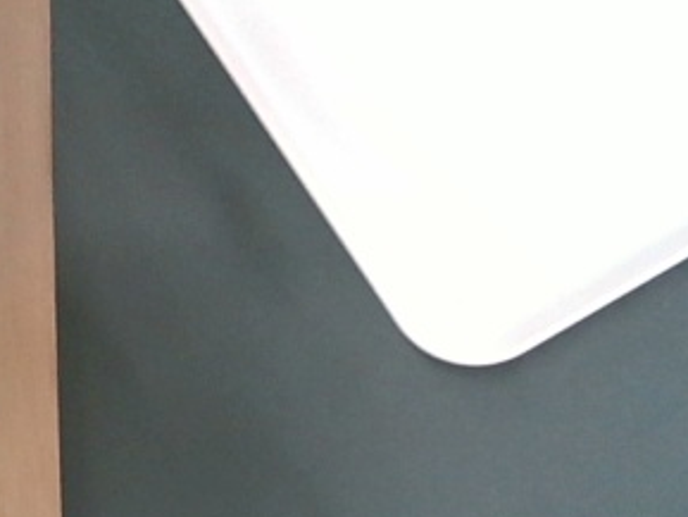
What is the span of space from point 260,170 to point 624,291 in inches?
5.91

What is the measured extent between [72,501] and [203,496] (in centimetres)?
6.7

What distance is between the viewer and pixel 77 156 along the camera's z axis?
395mm

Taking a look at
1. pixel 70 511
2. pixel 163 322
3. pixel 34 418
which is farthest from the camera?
pixel 70 511

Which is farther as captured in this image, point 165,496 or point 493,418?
point 165,496

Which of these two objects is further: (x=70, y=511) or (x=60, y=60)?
(x=70, y=511)

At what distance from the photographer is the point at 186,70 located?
380 millimetres

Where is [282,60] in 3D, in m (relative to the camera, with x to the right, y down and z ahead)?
(-0.025, -0.079, 0.370)

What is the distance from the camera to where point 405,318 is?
37.6 cm

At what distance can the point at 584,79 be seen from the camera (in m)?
0.352

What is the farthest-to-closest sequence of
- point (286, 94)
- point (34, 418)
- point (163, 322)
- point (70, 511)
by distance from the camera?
point (70, 511) > point (163, 322) > point (286, 94) > point (34, 418)

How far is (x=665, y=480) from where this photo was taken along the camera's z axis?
373 mm

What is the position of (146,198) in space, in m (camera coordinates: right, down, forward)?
(-0.086, -0.026, 0.392)

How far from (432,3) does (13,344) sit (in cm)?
21.9

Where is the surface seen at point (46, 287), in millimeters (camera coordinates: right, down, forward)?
(-75, 7, 224)

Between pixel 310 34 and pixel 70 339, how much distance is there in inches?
6.86

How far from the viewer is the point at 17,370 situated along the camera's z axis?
210 millimetres

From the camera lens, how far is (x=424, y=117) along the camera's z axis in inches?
14.31

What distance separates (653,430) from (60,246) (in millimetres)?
261

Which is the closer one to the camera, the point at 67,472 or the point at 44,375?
the point at 44,375

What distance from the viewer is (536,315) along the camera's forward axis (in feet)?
1.206

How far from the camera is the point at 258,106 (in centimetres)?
37.4

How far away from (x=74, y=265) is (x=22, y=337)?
19.8 cm
